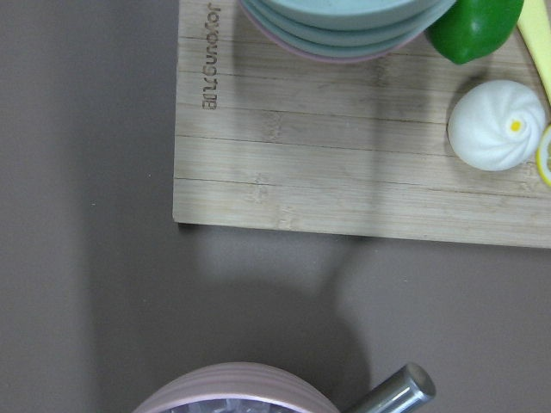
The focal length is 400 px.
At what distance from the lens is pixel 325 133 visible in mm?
287

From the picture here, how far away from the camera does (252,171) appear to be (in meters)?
0.292

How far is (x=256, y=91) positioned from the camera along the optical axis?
282mm

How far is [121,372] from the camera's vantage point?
0.333m

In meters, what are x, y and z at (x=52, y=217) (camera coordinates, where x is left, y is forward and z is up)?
(0.176, 0.313, -0.009)

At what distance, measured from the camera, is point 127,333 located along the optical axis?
32.8 centimetres

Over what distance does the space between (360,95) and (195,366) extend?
9.92 inches

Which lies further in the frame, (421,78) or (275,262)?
(275,262)

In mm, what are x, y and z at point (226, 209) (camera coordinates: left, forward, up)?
(37, 297, -3)

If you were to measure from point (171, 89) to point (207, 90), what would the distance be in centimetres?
3.2

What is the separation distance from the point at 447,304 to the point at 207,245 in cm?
19.8

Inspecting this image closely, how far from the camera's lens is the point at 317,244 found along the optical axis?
314mm

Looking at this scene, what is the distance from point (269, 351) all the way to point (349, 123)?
0.635ft

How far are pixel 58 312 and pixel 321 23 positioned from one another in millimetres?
300

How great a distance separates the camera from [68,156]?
305 mm

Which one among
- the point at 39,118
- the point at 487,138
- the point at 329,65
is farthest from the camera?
the point at 39,118

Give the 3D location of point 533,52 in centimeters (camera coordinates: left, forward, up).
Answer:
(-17.6, 27.2, 10.5)

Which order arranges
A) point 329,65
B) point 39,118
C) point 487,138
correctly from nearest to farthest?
point 487,138
point 329,65
point 39,118

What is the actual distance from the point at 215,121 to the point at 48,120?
0.130m

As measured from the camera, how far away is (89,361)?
1.089 ft

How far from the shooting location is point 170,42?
0.291 m

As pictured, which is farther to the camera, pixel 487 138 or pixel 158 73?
pixel 158 73
